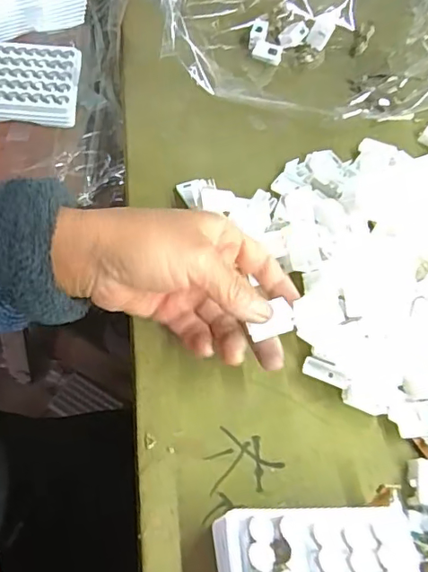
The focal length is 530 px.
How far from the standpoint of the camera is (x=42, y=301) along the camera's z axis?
0.279m

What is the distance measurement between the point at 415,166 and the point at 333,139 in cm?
6.9

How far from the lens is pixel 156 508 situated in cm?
31.0

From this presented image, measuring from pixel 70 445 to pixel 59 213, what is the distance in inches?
11.56

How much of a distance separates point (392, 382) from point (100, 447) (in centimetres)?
27.1

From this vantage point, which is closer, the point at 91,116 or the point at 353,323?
the point at 353,323

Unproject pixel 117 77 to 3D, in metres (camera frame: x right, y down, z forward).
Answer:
(-0.094, -0.202, 0.482)

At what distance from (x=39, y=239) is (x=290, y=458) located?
0.653ft

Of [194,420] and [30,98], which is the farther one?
[30,98]

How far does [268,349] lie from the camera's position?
330 millimetres

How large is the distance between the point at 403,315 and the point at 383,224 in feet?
0.214

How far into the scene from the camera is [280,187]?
435 mm

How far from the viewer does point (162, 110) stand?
1.501ft

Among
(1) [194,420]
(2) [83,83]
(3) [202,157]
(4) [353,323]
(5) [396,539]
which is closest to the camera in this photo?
(5) [396,539]

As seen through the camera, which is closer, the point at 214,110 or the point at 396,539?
the point at 396,539

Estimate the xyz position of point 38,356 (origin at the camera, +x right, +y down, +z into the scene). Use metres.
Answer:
(-0.358, 0.137, 1.036)

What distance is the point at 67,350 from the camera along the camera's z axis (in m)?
0.998

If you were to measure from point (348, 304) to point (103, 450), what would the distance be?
26.7 cm

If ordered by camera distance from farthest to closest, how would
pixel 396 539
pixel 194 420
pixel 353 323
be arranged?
pixel 353 323
pixel 194 420
pixel 396 539

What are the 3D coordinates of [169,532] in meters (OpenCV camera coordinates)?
(-0.028, 0.132, 0.307)

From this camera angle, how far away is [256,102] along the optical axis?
46.8 cm

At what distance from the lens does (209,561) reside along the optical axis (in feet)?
1.013

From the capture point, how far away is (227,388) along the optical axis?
1.157 ft
